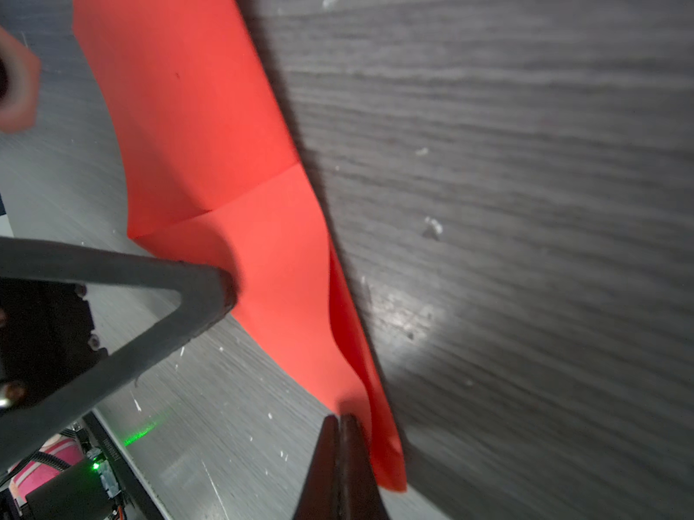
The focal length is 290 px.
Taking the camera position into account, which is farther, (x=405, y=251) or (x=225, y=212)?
(x=225, y=212)

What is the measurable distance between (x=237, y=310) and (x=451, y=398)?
81 millimetres

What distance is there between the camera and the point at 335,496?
0.064m

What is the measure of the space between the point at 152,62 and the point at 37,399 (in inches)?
4.12

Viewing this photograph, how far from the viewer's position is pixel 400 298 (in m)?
0.074

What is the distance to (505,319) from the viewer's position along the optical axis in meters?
0.061

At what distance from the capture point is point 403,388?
0.080 m

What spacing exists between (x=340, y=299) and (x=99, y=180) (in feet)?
0.525

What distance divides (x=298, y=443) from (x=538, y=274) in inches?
4.15

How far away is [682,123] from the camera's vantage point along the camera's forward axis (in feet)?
0.134

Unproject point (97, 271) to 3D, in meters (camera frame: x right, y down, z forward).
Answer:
(-0.078, 0.003, 0.091)

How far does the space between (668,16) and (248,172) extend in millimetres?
86

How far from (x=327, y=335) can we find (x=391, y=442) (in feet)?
0.115

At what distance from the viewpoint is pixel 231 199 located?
0.093m

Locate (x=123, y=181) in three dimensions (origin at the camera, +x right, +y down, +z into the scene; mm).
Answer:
(-106, -35, 140)

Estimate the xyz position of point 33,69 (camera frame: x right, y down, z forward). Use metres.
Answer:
(-0.110, -0.063, 0.103)

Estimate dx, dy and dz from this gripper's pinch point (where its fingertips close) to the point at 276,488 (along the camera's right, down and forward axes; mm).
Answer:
(-32, 48, 41)

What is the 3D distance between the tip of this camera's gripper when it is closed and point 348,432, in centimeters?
1.3

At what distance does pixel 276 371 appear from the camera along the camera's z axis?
0.368ft

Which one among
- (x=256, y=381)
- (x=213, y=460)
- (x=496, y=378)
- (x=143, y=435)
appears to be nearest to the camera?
(x=496, y=378)

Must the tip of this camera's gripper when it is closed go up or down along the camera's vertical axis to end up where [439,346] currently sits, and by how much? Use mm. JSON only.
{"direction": "up", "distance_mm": 32}

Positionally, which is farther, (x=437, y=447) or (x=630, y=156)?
(x=437, y=447)

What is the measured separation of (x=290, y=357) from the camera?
103 millimetres

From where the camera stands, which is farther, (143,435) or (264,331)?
(143,435)

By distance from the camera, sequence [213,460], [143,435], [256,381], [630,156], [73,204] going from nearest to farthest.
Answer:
[630,156]
[256,381]
[213,460]
[73,204]
[143,435]

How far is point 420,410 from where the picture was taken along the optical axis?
0.079m

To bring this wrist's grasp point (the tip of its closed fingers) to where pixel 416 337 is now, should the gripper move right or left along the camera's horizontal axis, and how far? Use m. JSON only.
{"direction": "right", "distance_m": 0.018}
